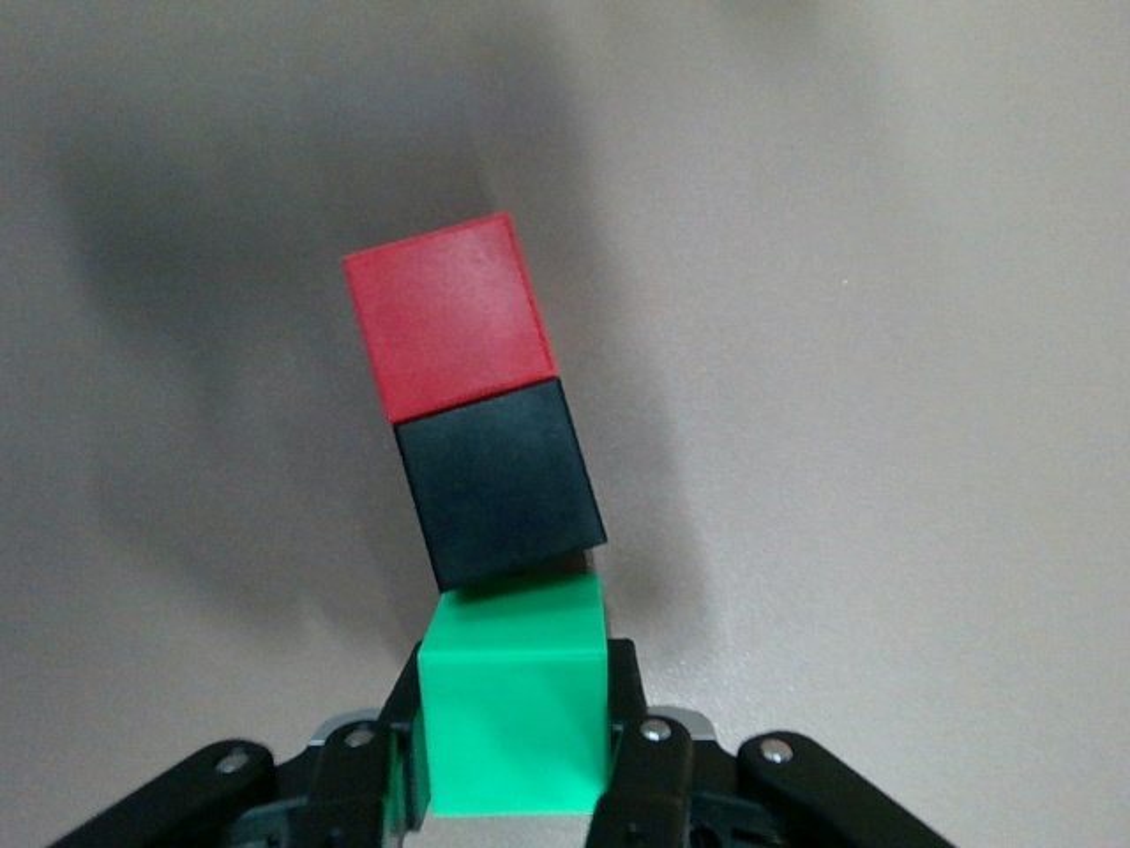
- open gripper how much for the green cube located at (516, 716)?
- About 3.1 centimetres, judging by the image.
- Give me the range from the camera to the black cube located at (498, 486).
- I'd say 12.7 centimetres.
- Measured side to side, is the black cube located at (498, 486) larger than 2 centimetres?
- Yes.
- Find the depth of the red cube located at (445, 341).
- 12.9 centimetres or so.
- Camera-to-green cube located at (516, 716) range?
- Close to 11.6 centimetres.
